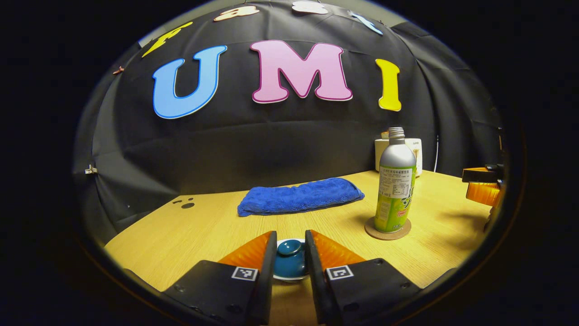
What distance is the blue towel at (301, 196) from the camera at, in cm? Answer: 37.2
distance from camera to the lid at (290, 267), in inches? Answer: 4.2
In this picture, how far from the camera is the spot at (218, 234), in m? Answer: 0.250
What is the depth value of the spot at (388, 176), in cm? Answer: 18.1
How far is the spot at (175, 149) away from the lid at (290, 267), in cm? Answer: 59.9
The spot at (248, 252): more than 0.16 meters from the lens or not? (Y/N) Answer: N
